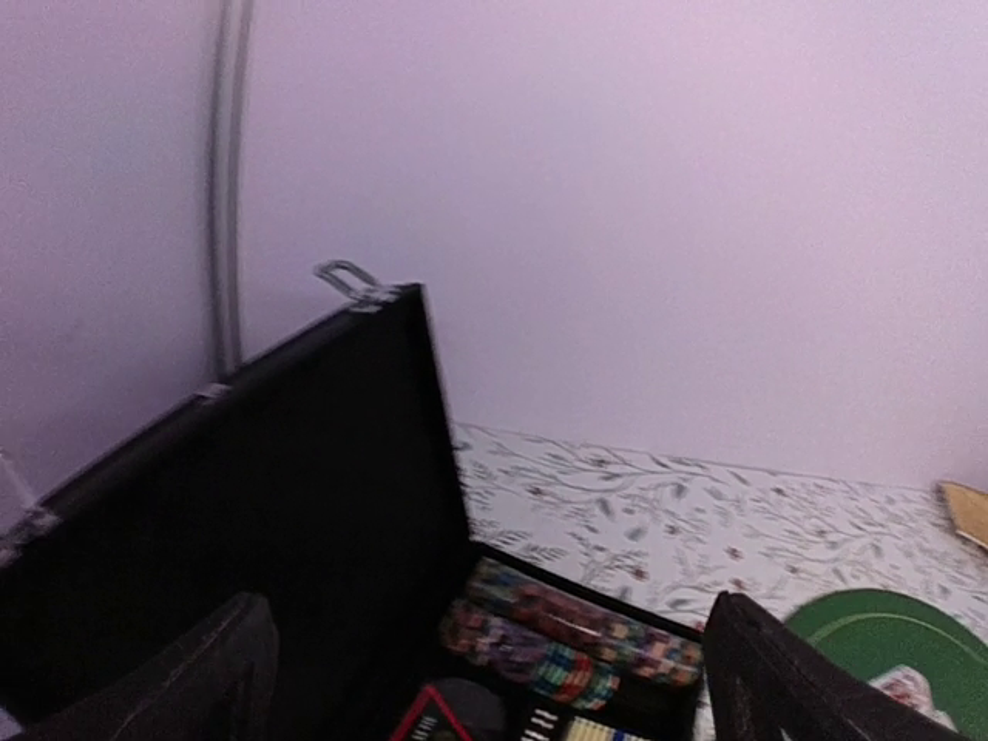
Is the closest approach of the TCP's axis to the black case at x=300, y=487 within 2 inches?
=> No
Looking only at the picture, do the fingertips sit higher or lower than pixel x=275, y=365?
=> Lower
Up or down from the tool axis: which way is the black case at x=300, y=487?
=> Down
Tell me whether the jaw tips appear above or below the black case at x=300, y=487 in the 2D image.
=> Below
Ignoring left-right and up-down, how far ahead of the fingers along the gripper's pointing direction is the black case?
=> 4.8 inches
